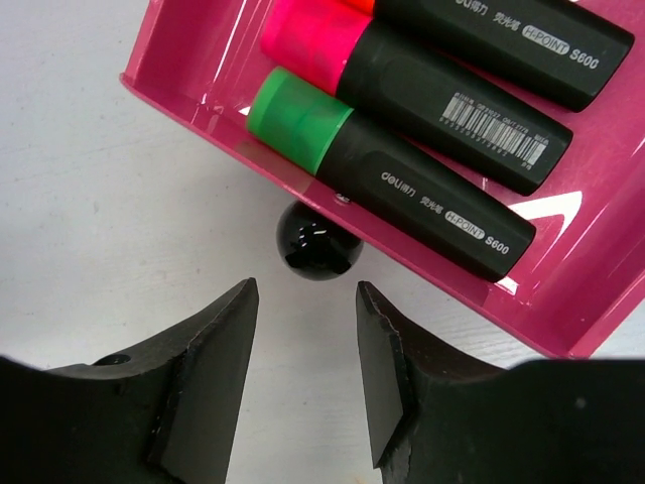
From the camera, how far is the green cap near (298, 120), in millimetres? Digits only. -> 135
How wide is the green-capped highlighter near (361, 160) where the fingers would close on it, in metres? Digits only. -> 0.025
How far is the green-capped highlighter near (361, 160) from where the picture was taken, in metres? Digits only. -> 0.132
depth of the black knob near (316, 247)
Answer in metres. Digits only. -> 0.129
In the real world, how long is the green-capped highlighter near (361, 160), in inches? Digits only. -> 4.1
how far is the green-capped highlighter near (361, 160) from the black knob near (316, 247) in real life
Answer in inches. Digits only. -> 1.3
